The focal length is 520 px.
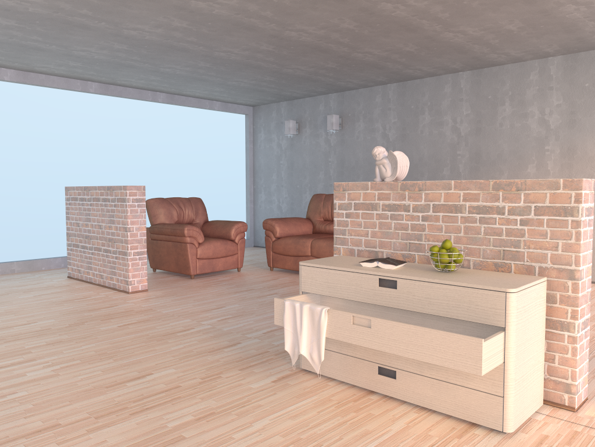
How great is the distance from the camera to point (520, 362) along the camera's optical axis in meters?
2.14

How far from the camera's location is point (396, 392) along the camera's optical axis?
2.45 m

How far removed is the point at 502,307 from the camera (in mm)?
2087

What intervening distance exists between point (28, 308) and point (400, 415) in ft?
11.5

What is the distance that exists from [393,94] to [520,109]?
1.76 meters

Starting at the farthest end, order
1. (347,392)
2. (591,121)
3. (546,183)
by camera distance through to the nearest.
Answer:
(591,121)
(347,392)
(546,183)

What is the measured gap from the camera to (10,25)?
456 cm

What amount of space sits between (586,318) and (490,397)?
0.68m

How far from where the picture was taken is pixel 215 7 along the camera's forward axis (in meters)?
4.13

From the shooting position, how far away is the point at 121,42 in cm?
511

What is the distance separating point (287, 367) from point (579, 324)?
151cm

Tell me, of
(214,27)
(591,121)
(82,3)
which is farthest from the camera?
(591,121)

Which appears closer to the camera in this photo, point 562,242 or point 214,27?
point 562,242

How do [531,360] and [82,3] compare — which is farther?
[82,3]

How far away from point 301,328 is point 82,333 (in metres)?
1.92

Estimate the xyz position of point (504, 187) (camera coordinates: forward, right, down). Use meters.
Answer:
(2.51, 1.01, -0.17)

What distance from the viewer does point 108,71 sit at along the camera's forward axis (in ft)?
20.9

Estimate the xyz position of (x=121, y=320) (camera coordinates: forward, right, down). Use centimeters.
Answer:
(402, -138, 75)

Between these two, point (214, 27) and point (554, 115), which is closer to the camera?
point (214, 27)

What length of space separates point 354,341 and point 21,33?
440 centimetres

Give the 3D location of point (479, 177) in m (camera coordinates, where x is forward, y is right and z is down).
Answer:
(6.34, 2.24, -0.57)

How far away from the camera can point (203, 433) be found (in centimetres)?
215

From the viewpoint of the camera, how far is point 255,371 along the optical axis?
2877 mm
